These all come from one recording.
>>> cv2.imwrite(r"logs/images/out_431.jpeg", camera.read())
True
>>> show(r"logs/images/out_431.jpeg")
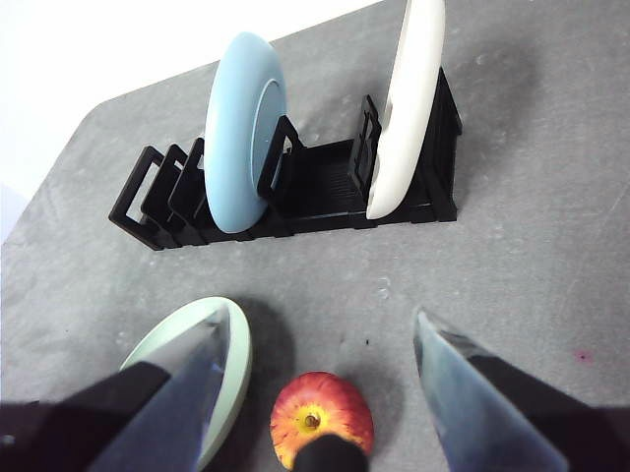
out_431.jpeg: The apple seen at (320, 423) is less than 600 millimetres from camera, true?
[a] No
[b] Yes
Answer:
b
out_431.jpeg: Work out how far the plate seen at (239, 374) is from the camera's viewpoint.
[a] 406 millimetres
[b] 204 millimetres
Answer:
a
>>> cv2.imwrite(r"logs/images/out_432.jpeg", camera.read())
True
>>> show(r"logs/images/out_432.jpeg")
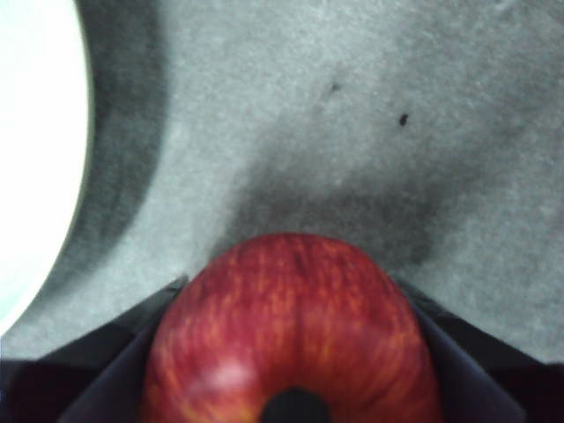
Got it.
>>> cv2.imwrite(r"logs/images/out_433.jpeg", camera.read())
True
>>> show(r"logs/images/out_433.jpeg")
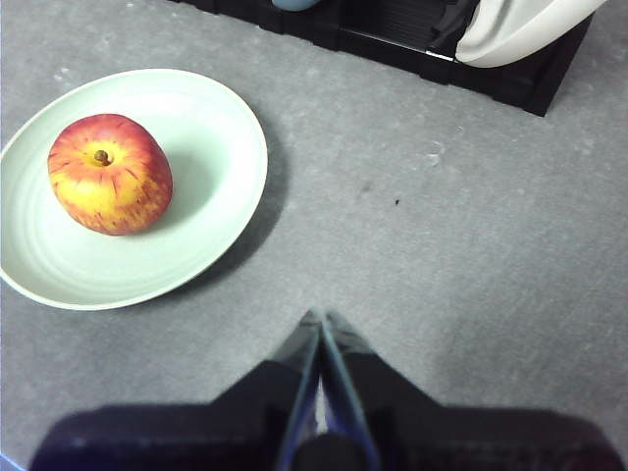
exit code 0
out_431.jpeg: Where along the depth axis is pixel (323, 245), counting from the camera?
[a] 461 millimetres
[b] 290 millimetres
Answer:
a
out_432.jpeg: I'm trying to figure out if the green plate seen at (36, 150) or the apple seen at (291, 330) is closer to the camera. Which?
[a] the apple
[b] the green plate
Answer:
a
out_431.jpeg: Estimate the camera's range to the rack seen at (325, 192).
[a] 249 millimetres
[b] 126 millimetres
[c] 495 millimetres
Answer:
c
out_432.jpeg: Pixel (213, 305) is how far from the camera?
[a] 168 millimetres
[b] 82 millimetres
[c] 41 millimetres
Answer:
b
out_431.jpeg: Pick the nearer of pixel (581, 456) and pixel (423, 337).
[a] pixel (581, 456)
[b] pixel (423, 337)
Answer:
a
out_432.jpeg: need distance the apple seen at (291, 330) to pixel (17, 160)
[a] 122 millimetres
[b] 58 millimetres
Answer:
a
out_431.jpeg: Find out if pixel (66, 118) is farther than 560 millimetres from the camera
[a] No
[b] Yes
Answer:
b
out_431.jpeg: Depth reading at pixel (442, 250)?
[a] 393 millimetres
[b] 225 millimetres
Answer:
a
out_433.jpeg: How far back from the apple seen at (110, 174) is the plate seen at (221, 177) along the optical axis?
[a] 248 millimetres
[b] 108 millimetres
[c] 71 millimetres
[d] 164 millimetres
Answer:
c
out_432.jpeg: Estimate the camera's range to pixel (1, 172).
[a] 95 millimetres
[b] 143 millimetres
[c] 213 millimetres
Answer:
b
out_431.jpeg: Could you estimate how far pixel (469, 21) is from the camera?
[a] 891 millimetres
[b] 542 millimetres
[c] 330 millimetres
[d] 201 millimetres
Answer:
b
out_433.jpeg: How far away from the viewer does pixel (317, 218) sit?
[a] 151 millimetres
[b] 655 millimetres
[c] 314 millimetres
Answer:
c
